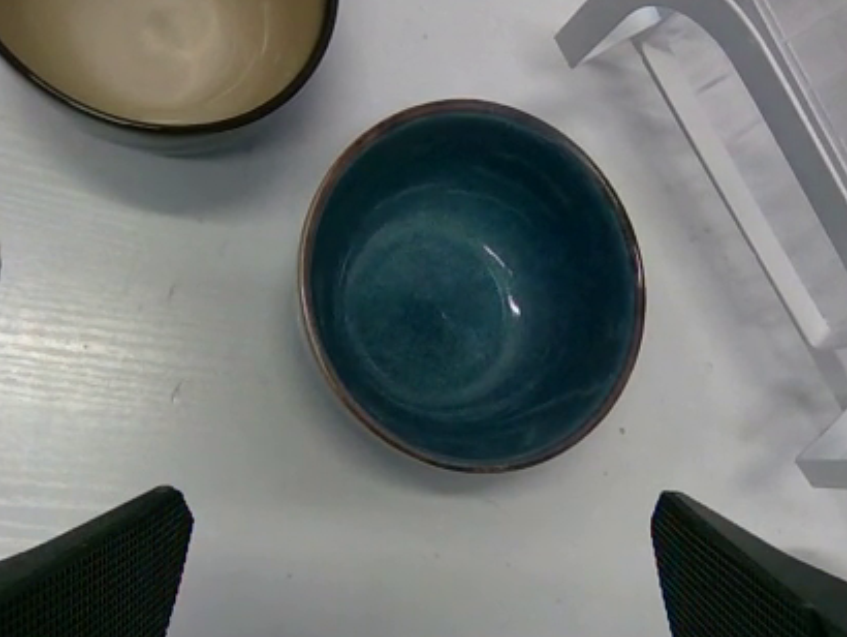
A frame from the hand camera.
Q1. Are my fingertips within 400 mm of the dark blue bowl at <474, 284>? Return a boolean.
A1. true

